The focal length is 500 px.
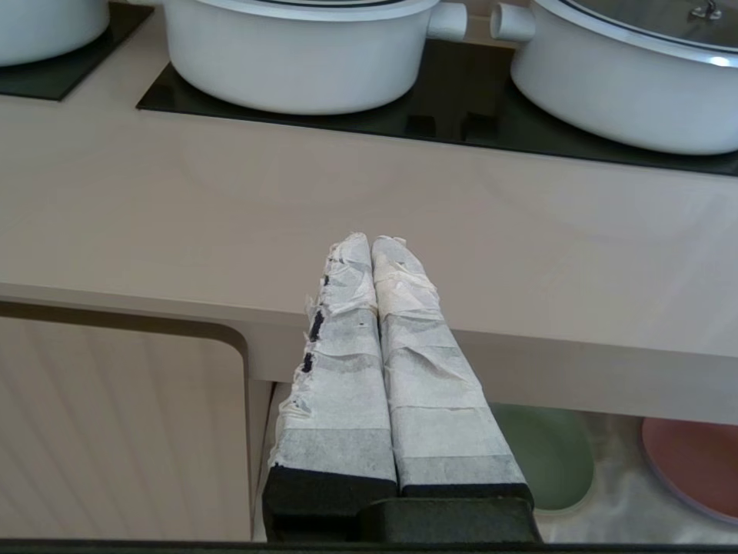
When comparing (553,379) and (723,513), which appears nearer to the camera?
(553,379)

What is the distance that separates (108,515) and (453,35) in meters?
0.704

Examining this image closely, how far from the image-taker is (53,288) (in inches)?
12.48

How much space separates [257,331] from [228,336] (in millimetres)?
22

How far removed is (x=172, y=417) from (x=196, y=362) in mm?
89

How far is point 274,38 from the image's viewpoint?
474 mm

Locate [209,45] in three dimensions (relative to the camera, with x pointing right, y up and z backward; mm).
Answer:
(-162, 236, -498)

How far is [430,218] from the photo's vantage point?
17.54 inches

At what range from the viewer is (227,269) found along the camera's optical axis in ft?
1.175

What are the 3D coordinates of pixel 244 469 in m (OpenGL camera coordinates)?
(-0.123, -0.191, -0.484)

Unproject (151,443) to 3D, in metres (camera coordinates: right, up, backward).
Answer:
(-0.203, -0.156, -0.450)

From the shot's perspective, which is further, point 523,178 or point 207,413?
point 523,178

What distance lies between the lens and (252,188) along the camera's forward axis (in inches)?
17.26

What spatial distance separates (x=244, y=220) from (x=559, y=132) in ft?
1.312

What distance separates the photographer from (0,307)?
0.334m

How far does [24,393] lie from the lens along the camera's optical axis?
395 millimetres

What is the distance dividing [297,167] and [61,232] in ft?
0.696

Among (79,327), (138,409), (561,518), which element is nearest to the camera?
(79,327)

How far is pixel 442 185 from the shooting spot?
1.605 ft

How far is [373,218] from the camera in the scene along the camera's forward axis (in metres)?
0.433

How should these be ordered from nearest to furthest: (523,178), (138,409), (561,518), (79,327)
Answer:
(79,327)
(138,409)
(523,178)
(561,518)

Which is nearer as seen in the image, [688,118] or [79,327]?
[79,327]

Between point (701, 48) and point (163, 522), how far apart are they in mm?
782
